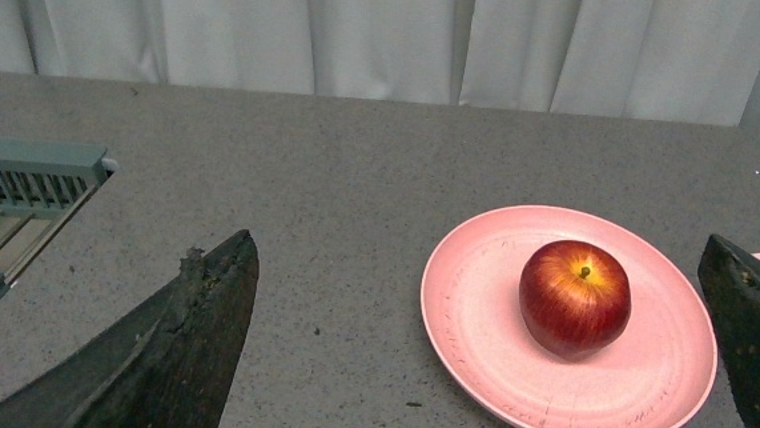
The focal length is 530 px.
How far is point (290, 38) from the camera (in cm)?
69.5
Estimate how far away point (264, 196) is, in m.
0.549
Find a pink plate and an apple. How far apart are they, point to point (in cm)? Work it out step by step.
Pink plate: pixel (628, 395), depth ~ 37.6 cm
Apple: pixel (575, 286), depth ~ 36.9 cm
Gap across the image ~ 9.0 cm
Depth gap = 37.6 - 36.9 = 0.7 cm
Distance = sqrt(gap across the image**2 + depth gap**2) = sqrt(9.0**2 + 0.7**2) = 9.0 cm
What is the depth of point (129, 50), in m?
0.728
